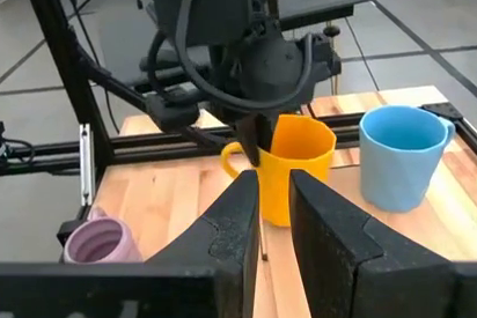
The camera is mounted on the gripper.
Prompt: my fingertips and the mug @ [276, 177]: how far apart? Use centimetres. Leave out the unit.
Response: 28

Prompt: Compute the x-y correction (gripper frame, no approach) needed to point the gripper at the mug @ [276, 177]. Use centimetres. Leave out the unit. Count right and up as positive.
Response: 2, -13

